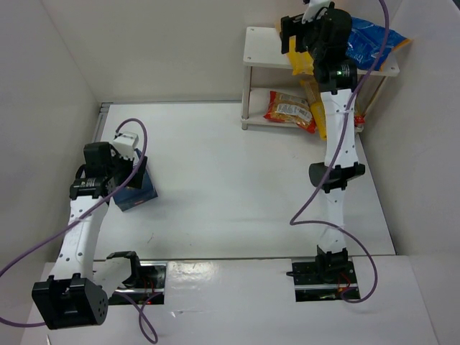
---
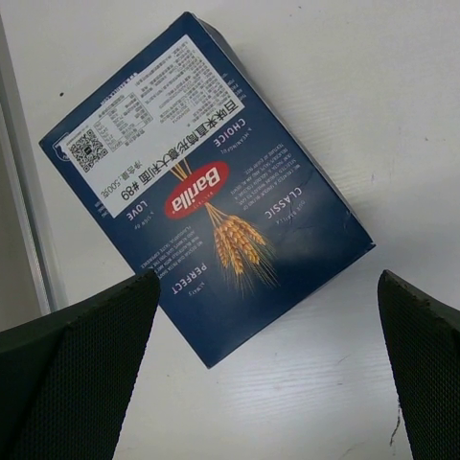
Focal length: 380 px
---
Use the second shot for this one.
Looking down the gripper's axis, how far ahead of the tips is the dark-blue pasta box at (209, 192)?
Measured along the approach axis, the fingertips are short of the dark-blue pasta box at (209, 192) by 9.1 cm.

